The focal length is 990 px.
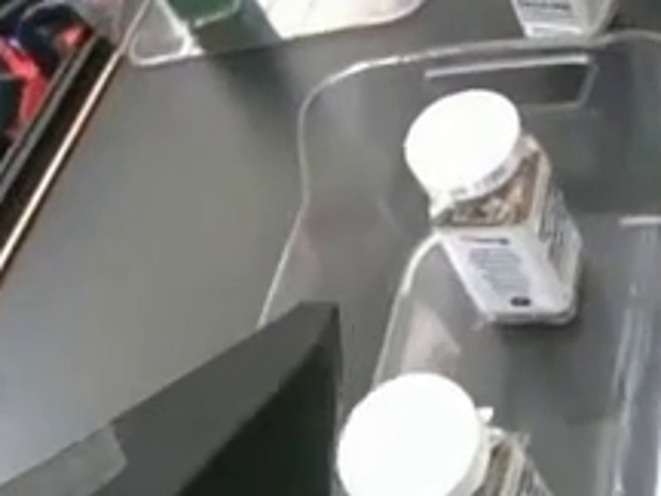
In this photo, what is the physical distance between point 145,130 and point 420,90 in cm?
26.8

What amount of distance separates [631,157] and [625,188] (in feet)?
0.065

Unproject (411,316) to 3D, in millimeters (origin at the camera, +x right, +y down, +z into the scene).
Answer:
(40, 32, 471)

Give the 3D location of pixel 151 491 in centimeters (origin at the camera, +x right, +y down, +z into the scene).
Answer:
(-1.1, 1.6, 6.9)

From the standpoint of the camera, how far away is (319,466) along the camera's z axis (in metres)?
0.099

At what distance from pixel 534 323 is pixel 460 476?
15.4cm

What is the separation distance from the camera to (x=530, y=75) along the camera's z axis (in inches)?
16.00

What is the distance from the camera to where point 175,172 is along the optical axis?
2.011 ft

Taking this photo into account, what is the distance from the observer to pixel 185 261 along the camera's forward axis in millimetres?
564

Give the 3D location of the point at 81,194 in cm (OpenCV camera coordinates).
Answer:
(-15.0, -3.4, 63.9)

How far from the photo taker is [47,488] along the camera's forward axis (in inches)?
2.77

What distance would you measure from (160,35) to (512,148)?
0.370 meters

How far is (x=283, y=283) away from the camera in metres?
0.404

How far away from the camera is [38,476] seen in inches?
2.84

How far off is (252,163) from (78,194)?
0.121m

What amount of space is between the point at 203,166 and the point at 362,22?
134 mm

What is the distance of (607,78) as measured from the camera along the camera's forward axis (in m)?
0.392

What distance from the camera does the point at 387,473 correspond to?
0.993ft
